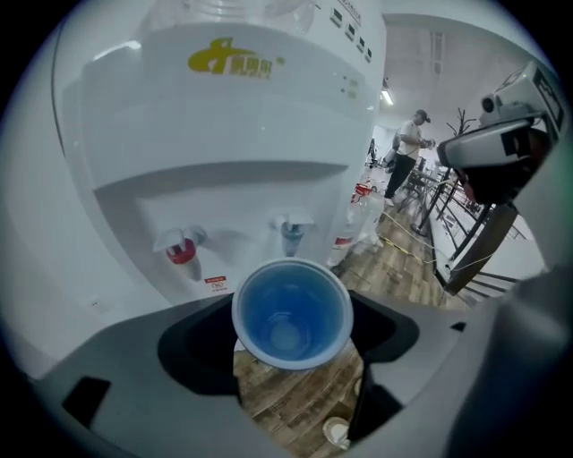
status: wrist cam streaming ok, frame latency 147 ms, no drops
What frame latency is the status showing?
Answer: 147 ms
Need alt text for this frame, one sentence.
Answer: A robot gripper holds a blue cup in front of a white water dispenser, with a person standing in the room behind.
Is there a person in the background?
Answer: Yes, someone in a cap and a light top is standing in the background.
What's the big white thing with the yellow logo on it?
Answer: It's a water dispenser.
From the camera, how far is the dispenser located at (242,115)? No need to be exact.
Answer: 3 inches
